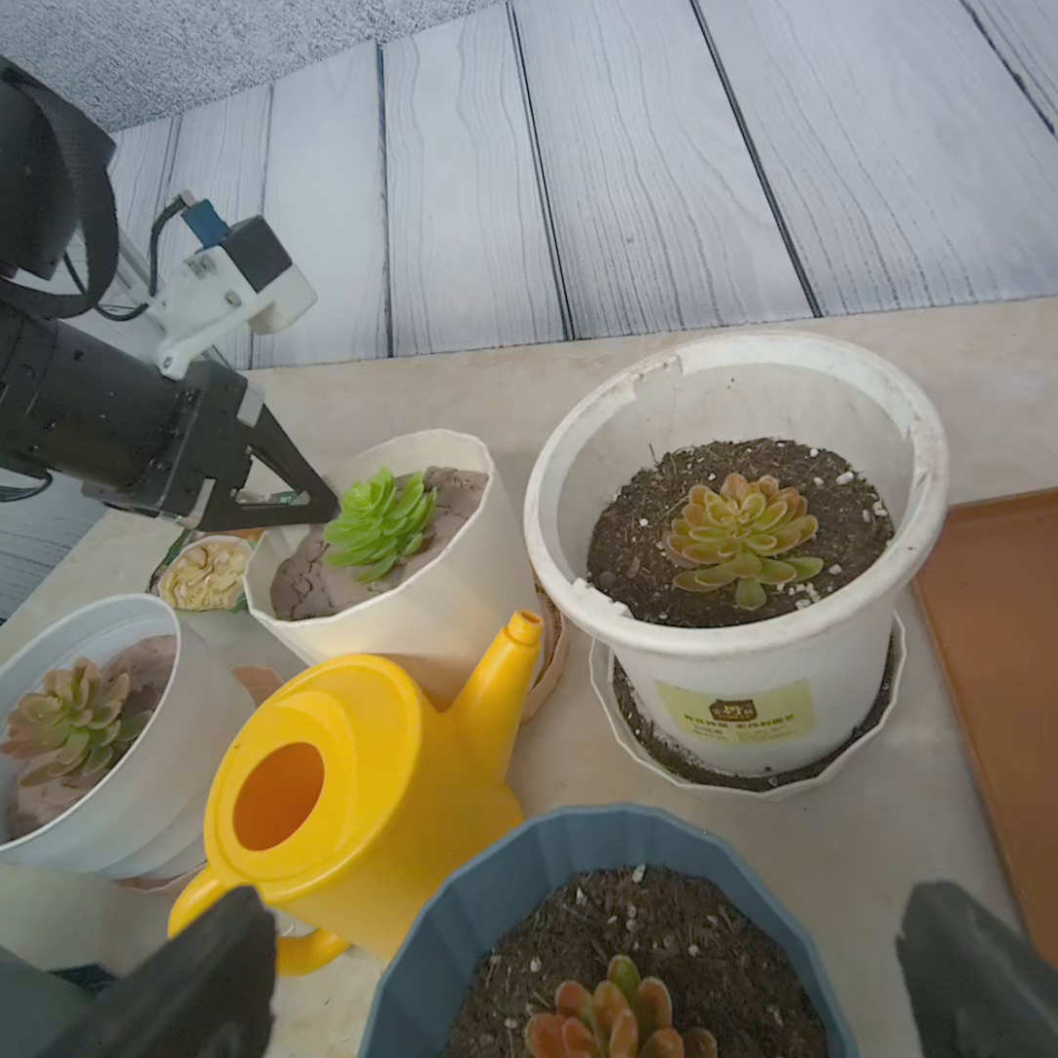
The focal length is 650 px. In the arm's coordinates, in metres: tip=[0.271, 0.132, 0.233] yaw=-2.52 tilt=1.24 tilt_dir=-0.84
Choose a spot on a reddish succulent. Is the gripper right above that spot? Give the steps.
Reddish succulent: at (611, 1029)
Where the gripper would land: (731, 1044)
Error right in the image ≈ -0.033 m
Error up in the image ≈ 0.004 m
Image right, in the arm's axes = (cos(yaw), sin(yaw)) = (cos(-2.52), sin(-2.52)) = (-0.813, -0.582)
Image up, in the arm's axes = (-sin(yaw), cos(yaw)) = (0.582, -0.813)
Move = error right × image right + error up × image up = -0.033 × (-0.813, -0.582) + 0.004 × (0.582, -0.813) = (0.029, 0.016) m
Target = tip + move = (0.271, 0.132) + (0.029, 0.016) = (0.300, 0.148) m
Length of the move = √(0.029² + 0.016²) = 0.033 m
Lined up (within 0.02 m)? 0.033 ≥ 0.02, so no
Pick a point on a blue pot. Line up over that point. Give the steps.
Blue pot: at (572, 842)
Where the gripper would land: (731, 1044)
Error right in the image ≈ -0.044 m
Error up in the image ≈ 0.050 m
Image right, in the arm's axes = (cos(yaw), sin(yaw)) = (cos(-2.52), sin(-2.52)) = (-0.813, -0.582)
Image up, in the arm's axes = (-sin(yaw), cos(yaw)) = (0.582, -0.813)
Move = error right × image right + error up × image up = -0.044 × (-0.813, -0.582) + 0.050 × (0.582, -0.813) = (0.065, -0.015) m
Target = tip + move = (0.271, 0.132) + (0.065, -0.015) = (0.336, 0.117) m
Length of the move = √(0.065² + (-0.015)²) = 0.067 m
Lined up to begin with (within 0.02 m)? 0.067 ≥ 0.02, so no
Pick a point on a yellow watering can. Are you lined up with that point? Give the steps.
Yellow watering can: at (358, 797)
Where the gripper would land: (731, 1044)
Error right in the image ≈ -0.125 m
Error up in the image ≈ 0.070 m
Image right, in the arm's axes = (cos(yaw), sin(yaw)) = (cos(-2.52), sin(-2.52)) = (-0.813, -0.582)
Image up, in the arm's axes = (-sin(yaw), cos(yaw)) = (0.582, -0.813)
Move = error right × image right + error up × image up = -0.125 × (-0.813, -0.582) + 0.070 × (0.582, -0.813) = (0.142, 0.016) m
Target = tip + move = (0.271, 0.132) + (0.142, 0.016) = (0.413, 0.148) m
Length of the move = √(0.142² + 0.016²) = 0.143 m
Lined up (within 0.02 m)? 0.143 ≥ 0.02, so no
